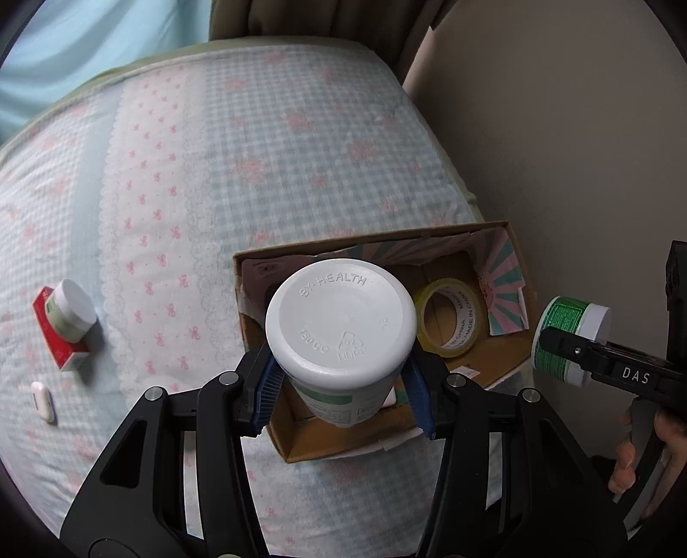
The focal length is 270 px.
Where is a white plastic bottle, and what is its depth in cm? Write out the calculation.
Pixel: (340, 331)
Edge pixels: (286, 375), (409, 295)
Size in the image = sqrt((409 - 286)^2 + (375 - 295)^2) = 147 px
Physical size: about 5.3 cm
Distance from the camera = focal length * physical size / size in the image = 270 * 5.3 / 147 = 9.7 cm
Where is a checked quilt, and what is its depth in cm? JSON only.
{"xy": [257, 150], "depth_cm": 35.2}
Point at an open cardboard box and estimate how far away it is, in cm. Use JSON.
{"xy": [295, 433], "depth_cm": 21.6}
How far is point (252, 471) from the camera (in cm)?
23.2
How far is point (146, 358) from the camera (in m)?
0.246
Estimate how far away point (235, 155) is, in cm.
34.0
